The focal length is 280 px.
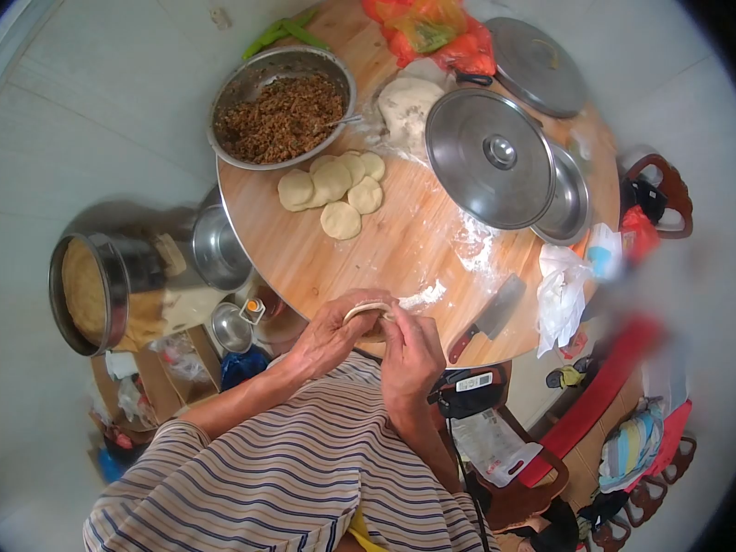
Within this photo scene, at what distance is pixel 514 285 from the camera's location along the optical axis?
68.3 cm

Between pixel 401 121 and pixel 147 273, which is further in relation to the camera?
pixel 147 273

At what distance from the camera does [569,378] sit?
1396 mm

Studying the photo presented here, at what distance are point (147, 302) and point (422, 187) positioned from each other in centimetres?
87.5

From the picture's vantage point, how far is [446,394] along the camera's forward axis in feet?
3.222

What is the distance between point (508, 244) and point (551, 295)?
18.9 cm

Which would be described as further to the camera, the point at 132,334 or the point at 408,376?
the point at 132,334

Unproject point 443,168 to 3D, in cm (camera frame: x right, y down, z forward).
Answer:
(17.1, -23.7, 58.4)

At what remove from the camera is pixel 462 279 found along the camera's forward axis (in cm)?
68.1

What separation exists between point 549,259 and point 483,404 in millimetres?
642

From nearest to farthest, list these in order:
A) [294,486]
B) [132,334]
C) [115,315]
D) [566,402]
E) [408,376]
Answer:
[294,486] → [408,376] → [115,315] → [132,334] → [566,402]

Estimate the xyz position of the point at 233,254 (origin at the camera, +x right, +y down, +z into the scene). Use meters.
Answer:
(-0.595, -0.100, 1.153)

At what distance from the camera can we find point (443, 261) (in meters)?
0.678

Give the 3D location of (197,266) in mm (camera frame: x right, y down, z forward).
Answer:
(-683, -42, 995)

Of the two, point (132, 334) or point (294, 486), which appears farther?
point (132, 334)

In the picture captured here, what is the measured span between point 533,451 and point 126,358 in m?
1.867

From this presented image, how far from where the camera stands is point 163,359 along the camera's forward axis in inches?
48.23

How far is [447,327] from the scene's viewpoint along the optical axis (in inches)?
26.69

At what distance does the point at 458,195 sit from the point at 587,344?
5.000 feet

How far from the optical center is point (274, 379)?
302 millimetres

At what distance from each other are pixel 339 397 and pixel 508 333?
0.531 m

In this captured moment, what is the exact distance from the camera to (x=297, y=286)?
2.257 feet

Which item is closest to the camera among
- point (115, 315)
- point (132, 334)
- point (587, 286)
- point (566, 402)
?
point (115, 315)
